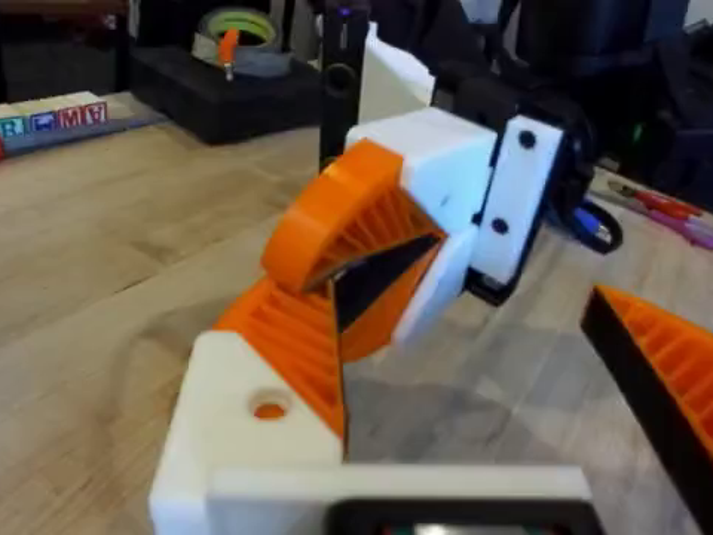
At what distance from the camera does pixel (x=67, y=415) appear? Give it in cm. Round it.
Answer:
31 cm
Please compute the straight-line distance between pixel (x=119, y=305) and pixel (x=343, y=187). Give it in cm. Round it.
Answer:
30 cm
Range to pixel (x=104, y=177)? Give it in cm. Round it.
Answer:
52 cm
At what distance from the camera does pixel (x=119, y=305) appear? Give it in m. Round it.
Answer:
0.39 m
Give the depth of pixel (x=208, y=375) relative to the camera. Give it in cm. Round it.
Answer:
12 cm
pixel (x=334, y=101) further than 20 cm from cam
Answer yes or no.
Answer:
Yes
